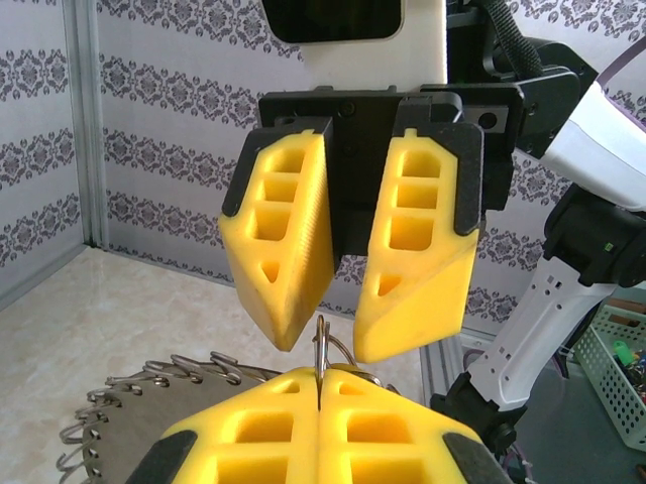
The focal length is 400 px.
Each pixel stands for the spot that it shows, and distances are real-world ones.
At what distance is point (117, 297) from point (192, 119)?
354 millimetres

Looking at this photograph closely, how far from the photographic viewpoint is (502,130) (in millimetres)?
143

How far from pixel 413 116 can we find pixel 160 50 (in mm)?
704

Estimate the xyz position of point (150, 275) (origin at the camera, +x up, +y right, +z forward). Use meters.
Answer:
(-0.061, -0.329, 0.788)

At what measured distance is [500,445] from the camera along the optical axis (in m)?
0.49

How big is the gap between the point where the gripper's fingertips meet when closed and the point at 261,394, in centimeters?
2.1

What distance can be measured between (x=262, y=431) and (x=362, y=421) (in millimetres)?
19

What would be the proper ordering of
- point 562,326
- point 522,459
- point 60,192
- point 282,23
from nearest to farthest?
point 282,23
point 562,326
point 522,459
point 60,192

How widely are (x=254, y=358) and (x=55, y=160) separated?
0.52 metres

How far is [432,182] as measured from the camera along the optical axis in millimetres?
106

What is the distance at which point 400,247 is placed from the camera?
0.10 metres

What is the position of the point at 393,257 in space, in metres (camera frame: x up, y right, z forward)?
(-0.003, 0.018, 0.095)

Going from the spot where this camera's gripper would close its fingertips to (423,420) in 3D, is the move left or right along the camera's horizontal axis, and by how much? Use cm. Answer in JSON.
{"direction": "right", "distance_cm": 1.8}

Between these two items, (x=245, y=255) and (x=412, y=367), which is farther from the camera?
(x=412, y=367)

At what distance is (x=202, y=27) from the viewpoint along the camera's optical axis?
657 millimetres

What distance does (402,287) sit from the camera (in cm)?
9.1

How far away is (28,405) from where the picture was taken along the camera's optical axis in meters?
0.51

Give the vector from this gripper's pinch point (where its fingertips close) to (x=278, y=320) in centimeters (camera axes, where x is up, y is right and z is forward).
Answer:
(1.6, -1.0, 0.2)

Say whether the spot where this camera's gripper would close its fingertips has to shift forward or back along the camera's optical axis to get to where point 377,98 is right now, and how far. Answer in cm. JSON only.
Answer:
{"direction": "forward", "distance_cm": 4.1}

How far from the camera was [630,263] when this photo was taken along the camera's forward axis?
1.171ft

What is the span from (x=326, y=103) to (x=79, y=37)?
743 millimetres

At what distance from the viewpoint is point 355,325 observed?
9.1 centimetres

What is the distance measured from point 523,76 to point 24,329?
0.73 m

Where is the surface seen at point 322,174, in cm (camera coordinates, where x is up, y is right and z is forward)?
(2.2, 0.2, 12.4)

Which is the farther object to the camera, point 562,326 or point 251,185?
point 562,326

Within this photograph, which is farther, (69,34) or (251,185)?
(69,34)

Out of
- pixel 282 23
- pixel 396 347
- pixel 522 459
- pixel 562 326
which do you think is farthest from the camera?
pixel 522 459
